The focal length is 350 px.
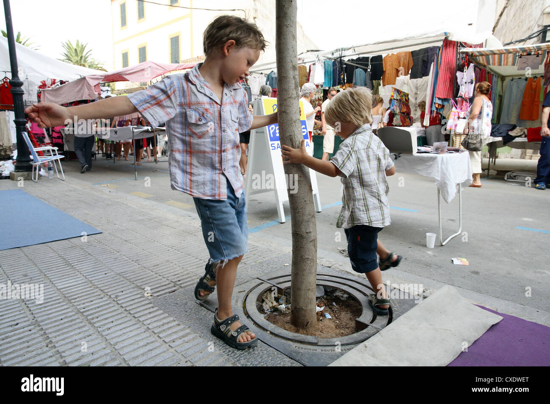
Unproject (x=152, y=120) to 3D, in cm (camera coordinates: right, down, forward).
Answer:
(-64, -43, 182)

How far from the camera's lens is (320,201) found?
6488mm

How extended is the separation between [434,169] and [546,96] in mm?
5650

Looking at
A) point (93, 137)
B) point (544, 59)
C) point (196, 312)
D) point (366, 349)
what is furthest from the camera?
point (93, 137)

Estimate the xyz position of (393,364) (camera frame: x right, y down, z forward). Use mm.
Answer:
(599, 826, 1764)

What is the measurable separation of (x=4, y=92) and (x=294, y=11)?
43.4 ft

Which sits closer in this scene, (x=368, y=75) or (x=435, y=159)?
(x=435, y=159)

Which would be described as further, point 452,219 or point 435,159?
point 452,219

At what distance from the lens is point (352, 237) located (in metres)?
2.44

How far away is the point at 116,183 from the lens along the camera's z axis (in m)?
8.20

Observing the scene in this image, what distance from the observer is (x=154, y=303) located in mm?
2508

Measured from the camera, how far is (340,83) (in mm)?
10500

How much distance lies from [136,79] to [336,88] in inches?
227

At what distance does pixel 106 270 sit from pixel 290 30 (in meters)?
2.49

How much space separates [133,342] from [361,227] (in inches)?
62.5

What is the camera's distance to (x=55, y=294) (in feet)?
8.54

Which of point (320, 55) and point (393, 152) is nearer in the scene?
point (393, 152)

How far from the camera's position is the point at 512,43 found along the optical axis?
12664 millimetres

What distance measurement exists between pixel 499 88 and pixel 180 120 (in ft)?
36.5

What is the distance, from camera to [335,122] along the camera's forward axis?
2455mm

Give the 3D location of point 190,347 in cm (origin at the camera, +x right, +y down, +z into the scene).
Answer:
(-48, 83, 198)

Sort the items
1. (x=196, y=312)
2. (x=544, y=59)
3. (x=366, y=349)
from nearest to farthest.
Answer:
1. (x=366, y=349)
2. (x=196, y=312)
3. (x=544, y=59)

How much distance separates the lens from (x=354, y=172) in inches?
92.7
